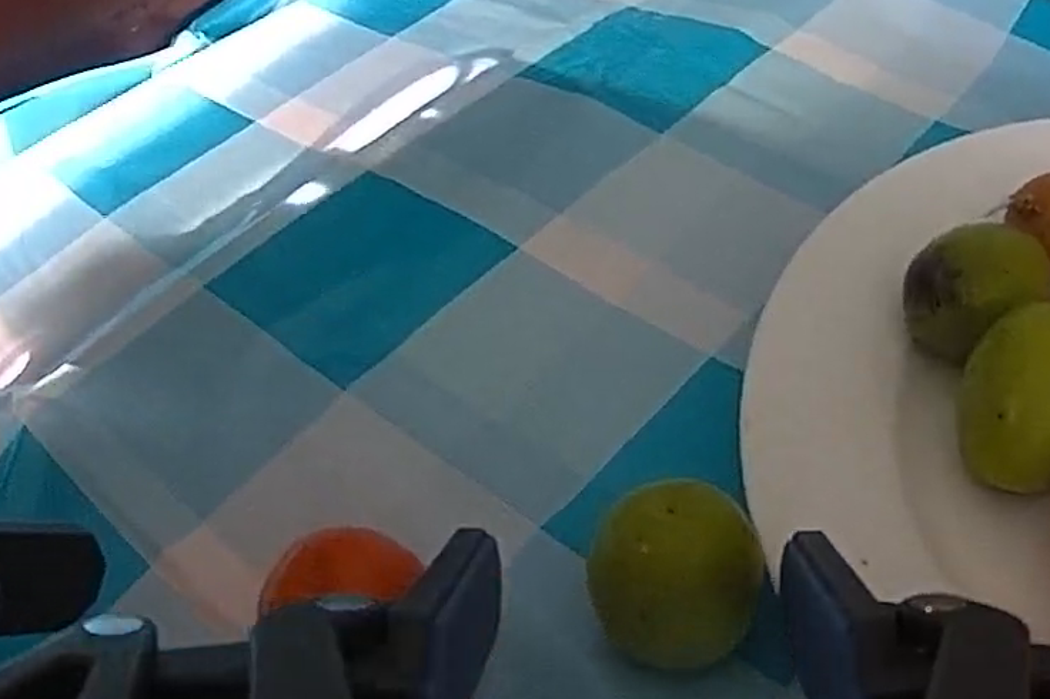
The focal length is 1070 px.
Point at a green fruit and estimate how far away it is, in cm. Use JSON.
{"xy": [672, 575], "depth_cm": 16.0}
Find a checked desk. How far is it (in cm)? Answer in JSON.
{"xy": [308, 260], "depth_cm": 25.6}
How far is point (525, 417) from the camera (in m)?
0.219
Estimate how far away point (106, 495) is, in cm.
20.7
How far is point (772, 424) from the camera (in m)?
0.198
